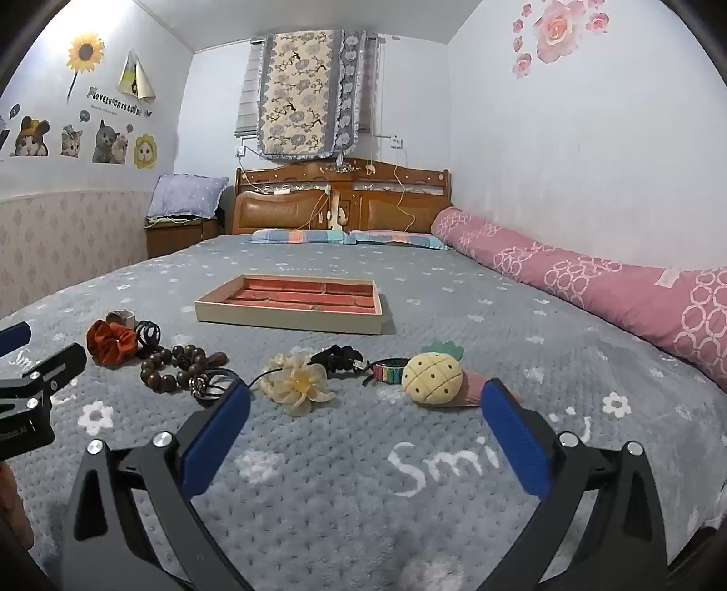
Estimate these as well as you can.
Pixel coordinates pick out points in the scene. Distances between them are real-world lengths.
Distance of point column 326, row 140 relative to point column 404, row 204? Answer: That's roughly 0.82 meters.
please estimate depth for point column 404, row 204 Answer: Maybe 2.08 meters.
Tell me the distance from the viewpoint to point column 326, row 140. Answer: 1.96 meters.
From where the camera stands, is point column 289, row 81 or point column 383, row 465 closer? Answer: Point column 383, row 465 is closer to the camera.
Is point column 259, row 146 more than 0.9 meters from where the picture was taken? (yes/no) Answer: yes
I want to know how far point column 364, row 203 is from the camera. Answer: Estimated at 2.09 meters.
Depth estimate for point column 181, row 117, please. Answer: Close to 1.83 meters.
